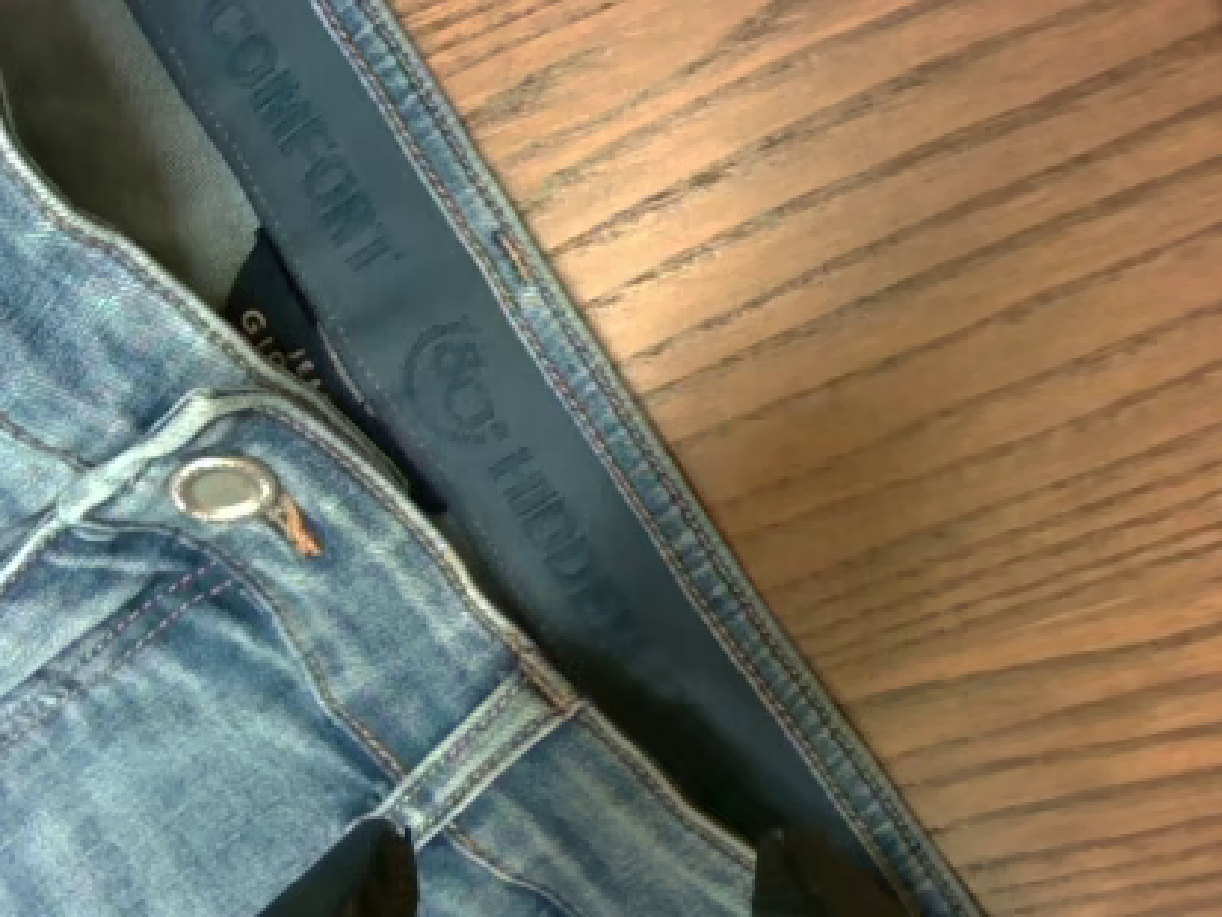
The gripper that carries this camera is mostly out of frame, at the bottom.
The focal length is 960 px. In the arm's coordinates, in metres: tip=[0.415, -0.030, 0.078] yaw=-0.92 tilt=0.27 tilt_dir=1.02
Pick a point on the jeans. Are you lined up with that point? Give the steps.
Jeans: at (51, 675)
Spot straight below the gripper: (627, 630)
Offset right in the image ≈ -0.108 m
Offset up in the image ≈ -0.010 m
Image right, in the arm's axes = (cos(yaw), sin(yaw)) = (cos(-0.92), sin(-0.92)) = (0.606, -0.796)
Image up, in the arm's axes = (-sin(yaw), cos(yaw)) = (0.796, 0.606)
Move = offset right · image right + offset up · image up = -0.108 · (0.606, -0.796) + (-0.010) · (0.796, 0.606) = (-0.073, 0.080) m
Goal = tip + move = (0.415, -0.030) + (-0.073, 0.080) = (0.342, 0.050) m
Length of the move = √((-0.073)² + 0.080²) = 0.108 m
Lined up (within 0.02 m)? 0.108 ≥ 0.02, so no
